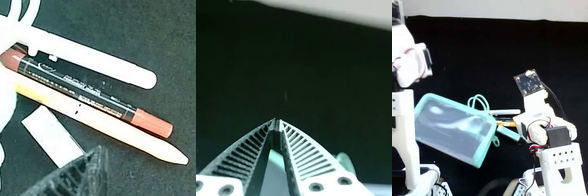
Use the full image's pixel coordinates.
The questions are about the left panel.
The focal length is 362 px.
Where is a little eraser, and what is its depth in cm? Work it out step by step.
Pixel: (52, 135)
Opposite edges: (41, 147), (64, 128)
Size in pixels = √((64 − 41)² + (147 − 128)²) = 30 px
Physical size ≈ 1.7 cm
Depth = focal length × physical size / size in pixels = 362 × 1.7 / 30 = 20.5 cm
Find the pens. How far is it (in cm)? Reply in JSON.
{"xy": [89, 98], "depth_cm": 22.3}
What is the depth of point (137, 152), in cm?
23.4
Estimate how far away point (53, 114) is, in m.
0.228
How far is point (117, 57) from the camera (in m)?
0.239
